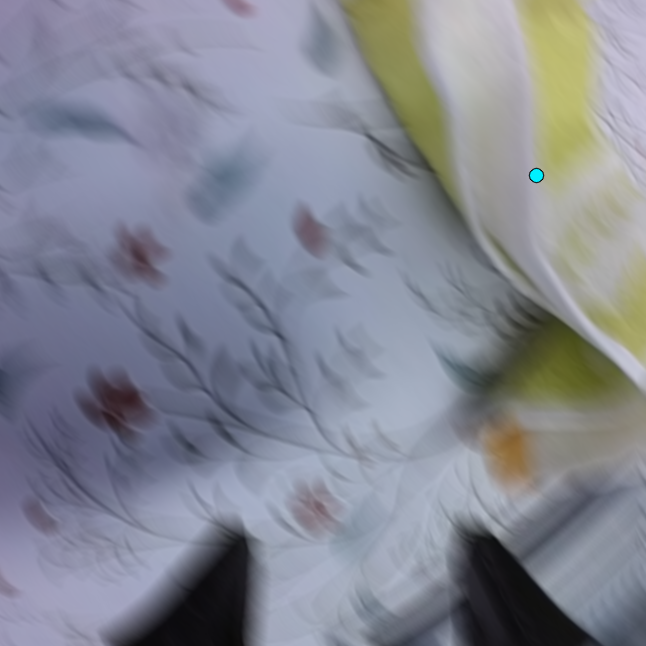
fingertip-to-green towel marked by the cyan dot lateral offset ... right 50 mm
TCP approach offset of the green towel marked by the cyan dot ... 62 mm
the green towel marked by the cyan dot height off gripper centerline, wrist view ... up 72 mm
